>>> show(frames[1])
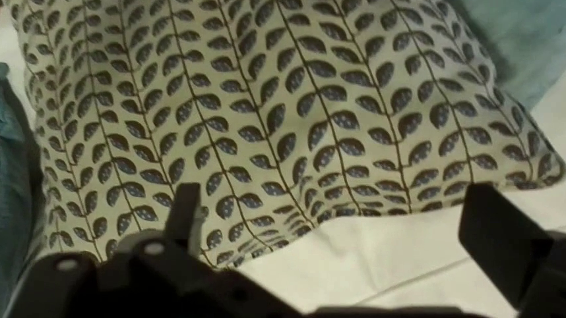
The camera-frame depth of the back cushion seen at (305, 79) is 34.9 centimetres.
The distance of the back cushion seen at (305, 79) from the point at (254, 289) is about 27.0 centimetres.
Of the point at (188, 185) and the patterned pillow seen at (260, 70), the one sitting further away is the patterned pillow seen at (260, 70).
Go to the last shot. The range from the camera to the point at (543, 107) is 51.4 centimetres.
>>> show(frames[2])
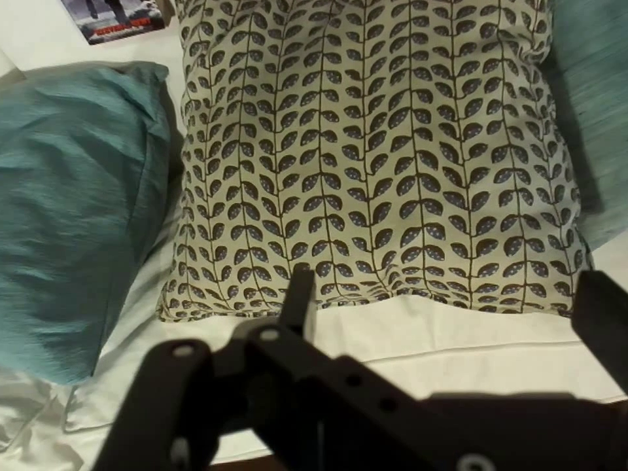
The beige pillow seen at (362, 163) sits 42.3 centimetres from the camera.
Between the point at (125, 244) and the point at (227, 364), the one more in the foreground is the point at (227, 364).
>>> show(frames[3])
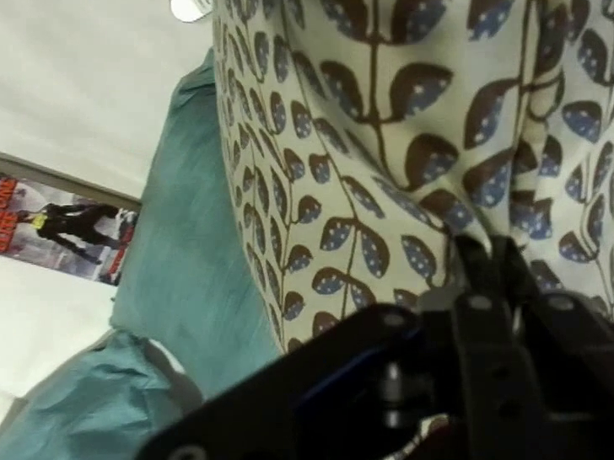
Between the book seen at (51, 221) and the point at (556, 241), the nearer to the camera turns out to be the point at (556, 241).
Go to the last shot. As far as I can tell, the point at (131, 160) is 73.0 centimetres from the camera.
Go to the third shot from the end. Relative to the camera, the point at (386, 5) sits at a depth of 37.1 centimetres.
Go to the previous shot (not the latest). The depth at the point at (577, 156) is 49.0 centimetres.
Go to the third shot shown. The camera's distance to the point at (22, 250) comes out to 72.5 centimetres.
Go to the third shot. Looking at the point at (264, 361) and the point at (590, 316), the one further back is the point at (264, 361).
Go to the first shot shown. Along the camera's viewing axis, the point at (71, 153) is 40.0 centimetres out.
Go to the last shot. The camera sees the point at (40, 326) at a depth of 81.2 centimetres.
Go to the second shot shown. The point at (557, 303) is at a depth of 40.5 centimetres.
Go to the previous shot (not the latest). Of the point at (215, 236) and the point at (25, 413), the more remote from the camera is the point at (25, 413).
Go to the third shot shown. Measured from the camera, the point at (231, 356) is 65.0 centimetres away.
